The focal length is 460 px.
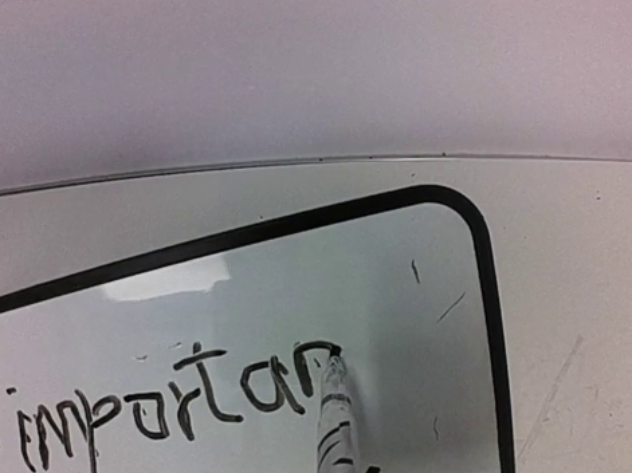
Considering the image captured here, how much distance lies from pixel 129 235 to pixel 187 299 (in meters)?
0.407

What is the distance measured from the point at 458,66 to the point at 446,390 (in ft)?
1.432

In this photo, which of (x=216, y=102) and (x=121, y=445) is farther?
(x=216, y=102)

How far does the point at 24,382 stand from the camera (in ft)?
0.466

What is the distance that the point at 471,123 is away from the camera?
532mm

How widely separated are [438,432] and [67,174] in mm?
737

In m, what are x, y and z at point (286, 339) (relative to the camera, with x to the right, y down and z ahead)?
(-0.009, 0.033, 0.144)

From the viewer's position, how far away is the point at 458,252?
0.464ft

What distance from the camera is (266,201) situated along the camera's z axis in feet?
1.667

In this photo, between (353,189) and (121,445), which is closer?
(121,445)

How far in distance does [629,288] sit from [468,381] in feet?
0.943

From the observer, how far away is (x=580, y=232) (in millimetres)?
394

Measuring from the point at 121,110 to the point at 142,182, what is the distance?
11.1 centimetres

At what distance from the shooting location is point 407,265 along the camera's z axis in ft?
0.465

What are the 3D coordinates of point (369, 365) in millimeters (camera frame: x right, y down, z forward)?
(17, 42, 145)

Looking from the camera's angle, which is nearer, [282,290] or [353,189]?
[282,290]

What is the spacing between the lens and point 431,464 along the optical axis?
0.148m

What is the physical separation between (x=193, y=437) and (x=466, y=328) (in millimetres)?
100

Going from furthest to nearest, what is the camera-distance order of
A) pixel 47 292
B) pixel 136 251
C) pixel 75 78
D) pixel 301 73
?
pixel 75 78, pixel 301 73, pixel 136 251, pixel 47 292

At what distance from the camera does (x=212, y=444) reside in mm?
147

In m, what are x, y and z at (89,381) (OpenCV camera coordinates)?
(-0.080, 0.049, 0.143)

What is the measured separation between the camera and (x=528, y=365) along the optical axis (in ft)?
0.988

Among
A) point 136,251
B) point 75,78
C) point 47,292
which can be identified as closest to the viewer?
point 47,292
